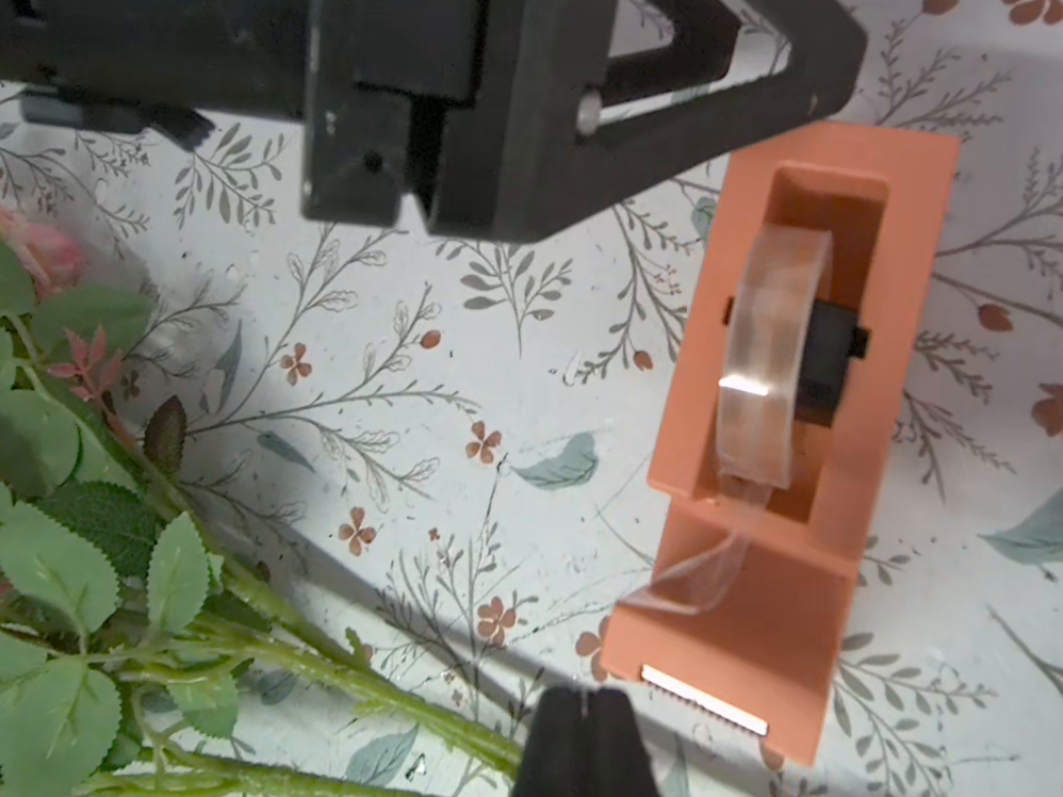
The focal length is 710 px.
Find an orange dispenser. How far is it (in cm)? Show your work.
Pixel: (852, 182)
Endpoints: (668, 400), (887, 452)
Span in pixels = √((887 - 668)² + (452 - 400)²) = 225 px
True span ≈ 4.2 cm
Distance = focal length · true span / span in pixels = 710 · 4.2 / 225 = 13.3 cm
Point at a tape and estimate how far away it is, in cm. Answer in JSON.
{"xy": [781, 289], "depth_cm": 13.0}
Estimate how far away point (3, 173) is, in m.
0.35
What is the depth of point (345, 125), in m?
0.09
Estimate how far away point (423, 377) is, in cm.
24.0
